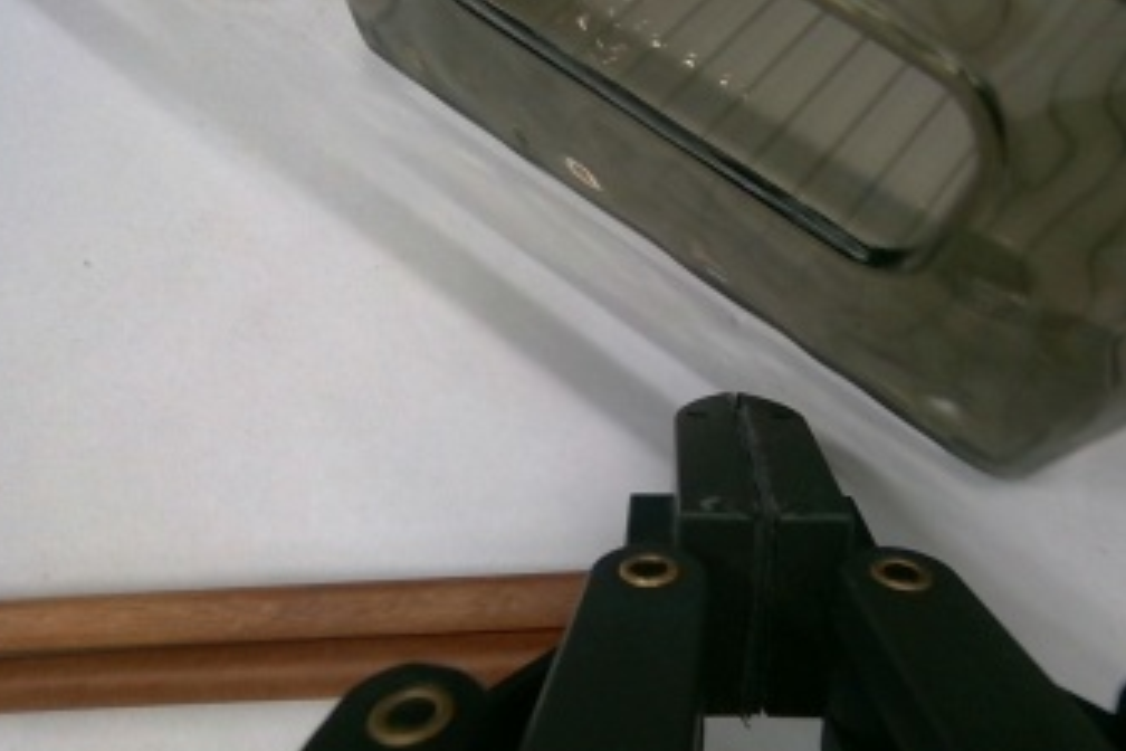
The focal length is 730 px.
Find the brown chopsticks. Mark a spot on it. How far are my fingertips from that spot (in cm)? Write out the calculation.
Where the fingertips would meet: pixel (717, 441), depth ≈ 11.2 cm
Brown chopsticks: pixel (253, 642), depth ≈ 10.3 cm
Ahead = object depth − fingertip depth = 10.3 − 11.2 = -0.9 cm
Right of the fingertips ≈ -6.7 cm
Down from the fingertips ≈ 2.8 cm
Straight-line distance = √(ahead² + right² + down²) = √((-0.9)² + (-6.7)² + 2.8²) = 7.3 cm
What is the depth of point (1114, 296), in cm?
7.5
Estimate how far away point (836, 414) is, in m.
0.119
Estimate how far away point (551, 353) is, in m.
0.120
